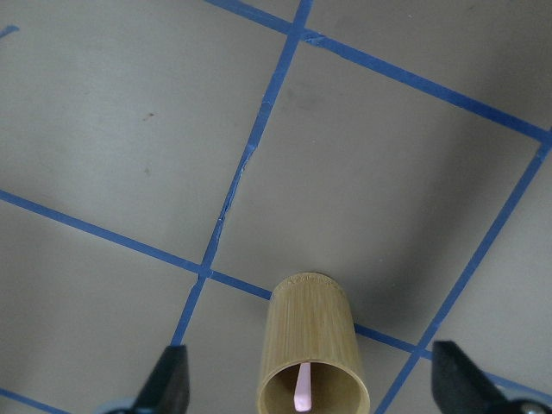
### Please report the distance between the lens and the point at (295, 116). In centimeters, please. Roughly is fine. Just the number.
35

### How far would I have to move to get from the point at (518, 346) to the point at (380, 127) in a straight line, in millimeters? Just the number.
270

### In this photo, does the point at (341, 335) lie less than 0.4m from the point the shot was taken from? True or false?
true

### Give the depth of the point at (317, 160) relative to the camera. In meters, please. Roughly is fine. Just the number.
0.36

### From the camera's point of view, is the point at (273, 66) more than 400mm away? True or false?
false

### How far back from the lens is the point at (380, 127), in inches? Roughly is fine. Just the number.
14

